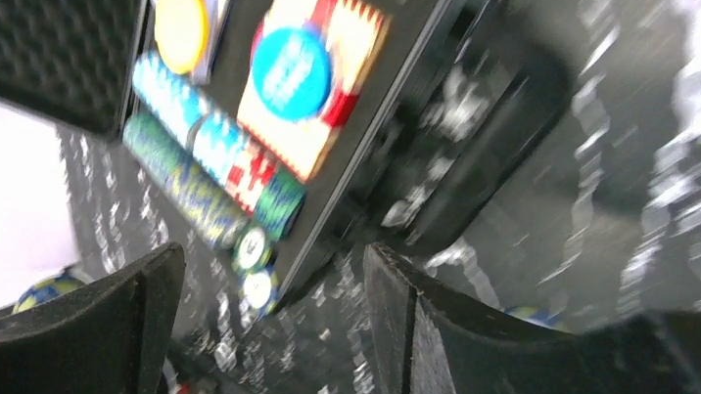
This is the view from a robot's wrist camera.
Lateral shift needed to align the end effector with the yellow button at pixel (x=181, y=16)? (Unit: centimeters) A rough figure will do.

left by 6 centimeters

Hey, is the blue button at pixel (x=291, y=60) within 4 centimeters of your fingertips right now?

no

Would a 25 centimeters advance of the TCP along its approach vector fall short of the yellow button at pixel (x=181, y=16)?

no

